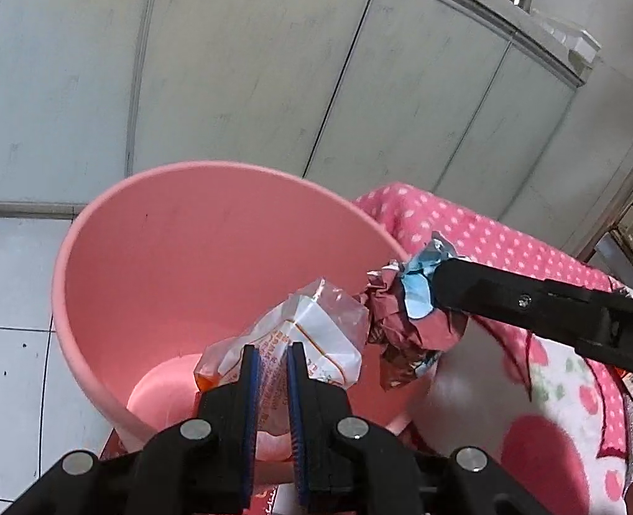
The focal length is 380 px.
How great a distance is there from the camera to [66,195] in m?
0.711

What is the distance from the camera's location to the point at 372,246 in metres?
0.276

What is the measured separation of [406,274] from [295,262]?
0.172 metres

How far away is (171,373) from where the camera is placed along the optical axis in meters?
0.330

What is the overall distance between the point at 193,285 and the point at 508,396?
0.262 m

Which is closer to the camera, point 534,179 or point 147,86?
point 147,86

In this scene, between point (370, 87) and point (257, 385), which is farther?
point (370, 87)

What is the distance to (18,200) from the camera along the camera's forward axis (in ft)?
2.193

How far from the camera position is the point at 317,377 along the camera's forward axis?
0.423 ft

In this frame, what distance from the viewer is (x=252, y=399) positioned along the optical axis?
93 millimetres

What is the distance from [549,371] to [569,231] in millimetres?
970

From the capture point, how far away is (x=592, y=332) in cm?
8.7

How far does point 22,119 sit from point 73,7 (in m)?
0.249

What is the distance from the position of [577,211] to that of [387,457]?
120.4 cm

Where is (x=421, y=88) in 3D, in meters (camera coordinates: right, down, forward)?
(0.246, -0.383, 0.792)

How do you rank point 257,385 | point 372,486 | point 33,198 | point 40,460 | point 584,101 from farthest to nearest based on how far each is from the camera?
point 584,101 > point 33,198 > point 40,460 > point 257,385 > point 372,486

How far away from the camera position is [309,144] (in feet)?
2.709

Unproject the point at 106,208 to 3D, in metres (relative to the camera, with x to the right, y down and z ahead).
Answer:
(-0.125, -0.030, 0.204)

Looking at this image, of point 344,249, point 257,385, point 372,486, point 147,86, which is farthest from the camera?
point 147,86

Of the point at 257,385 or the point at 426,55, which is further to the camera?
the point at 426,55

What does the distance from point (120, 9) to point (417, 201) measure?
583 mm

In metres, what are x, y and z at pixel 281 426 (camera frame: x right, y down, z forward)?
(-0.011, 0.059, 0.125)

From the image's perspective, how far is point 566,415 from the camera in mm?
222
